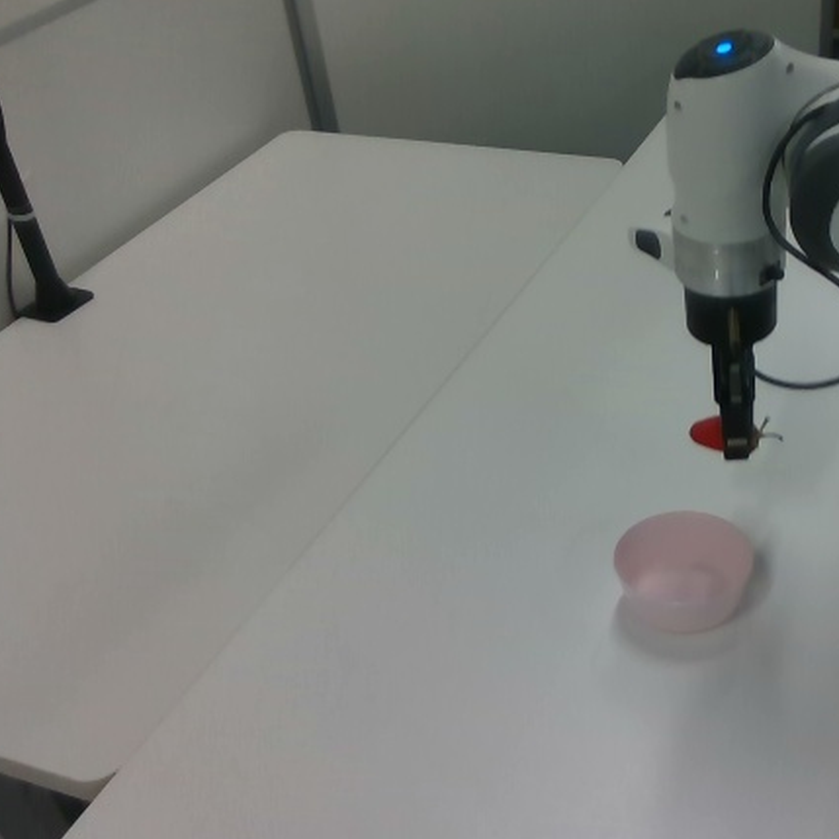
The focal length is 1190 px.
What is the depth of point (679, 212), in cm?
88.3
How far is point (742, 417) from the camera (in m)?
0.956
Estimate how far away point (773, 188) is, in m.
0.866
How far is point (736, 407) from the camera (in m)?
0.945
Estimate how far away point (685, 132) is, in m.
0.827
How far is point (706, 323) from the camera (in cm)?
93.4
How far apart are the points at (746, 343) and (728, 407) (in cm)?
5.3
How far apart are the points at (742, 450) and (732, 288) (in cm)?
17.2
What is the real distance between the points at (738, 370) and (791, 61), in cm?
24.8
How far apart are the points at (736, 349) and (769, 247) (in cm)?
9.3
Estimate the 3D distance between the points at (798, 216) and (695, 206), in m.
0.101
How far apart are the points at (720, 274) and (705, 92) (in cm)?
14.2
